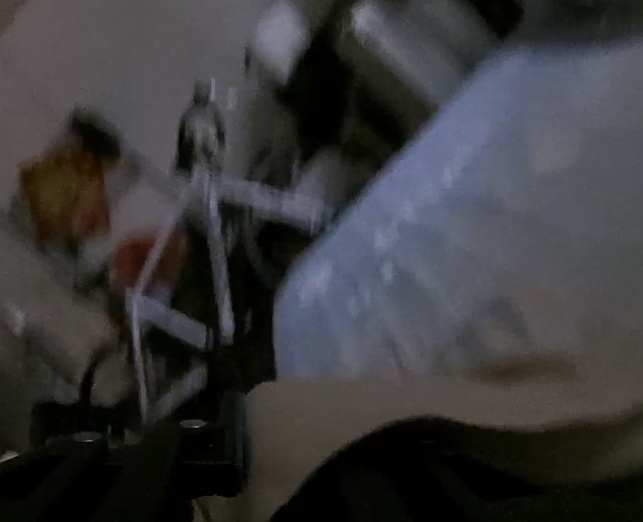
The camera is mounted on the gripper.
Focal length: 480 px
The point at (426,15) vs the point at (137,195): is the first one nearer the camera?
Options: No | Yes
Yes
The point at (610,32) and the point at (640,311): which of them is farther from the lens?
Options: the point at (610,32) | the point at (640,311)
the point at (610,32)
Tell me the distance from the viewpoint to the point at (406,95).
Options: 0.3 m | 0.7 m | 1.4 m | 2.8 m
1.4 m
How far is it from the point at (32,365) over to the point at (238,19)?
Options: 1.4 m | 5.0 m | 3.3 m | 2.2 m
2.2 m
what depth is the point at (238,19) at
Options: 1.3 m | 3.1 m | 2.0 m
2.0 m
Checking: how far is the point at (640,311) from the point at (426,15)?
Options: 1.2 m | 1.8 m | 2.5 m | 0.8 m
1.2 m
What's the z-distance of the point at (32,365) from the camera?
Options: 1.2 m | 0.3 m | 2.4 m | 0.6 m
2.4 m
